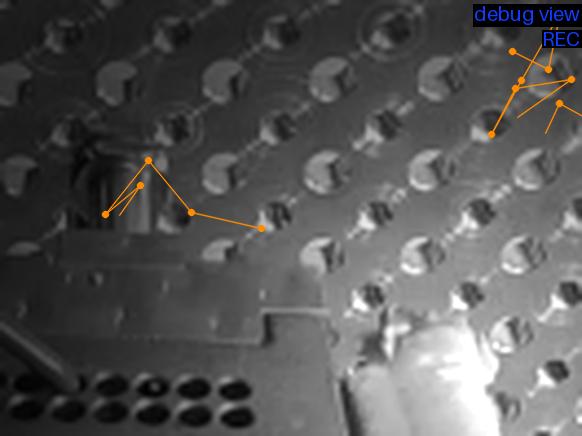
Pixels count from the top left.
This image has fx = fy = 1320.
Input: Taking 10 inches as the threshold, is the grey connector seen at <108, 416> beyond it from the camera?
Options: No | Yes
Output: No
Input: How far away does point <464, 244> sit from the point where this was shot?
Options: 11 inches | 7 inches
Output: 11 inches
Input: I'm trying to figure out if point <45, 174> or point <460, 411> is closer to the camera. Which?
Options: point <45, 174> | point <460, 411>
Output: point <460, 411>
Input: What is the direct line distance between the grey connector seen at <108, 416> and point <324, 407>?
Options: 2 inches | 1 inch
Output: 1 inch
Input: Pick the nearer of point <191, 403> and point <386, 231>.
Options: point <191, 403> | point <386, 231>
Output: point <191, 403>
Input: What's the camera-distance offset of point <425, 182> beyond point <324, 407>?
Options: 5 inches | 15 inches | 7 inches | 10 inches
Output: 5 inches
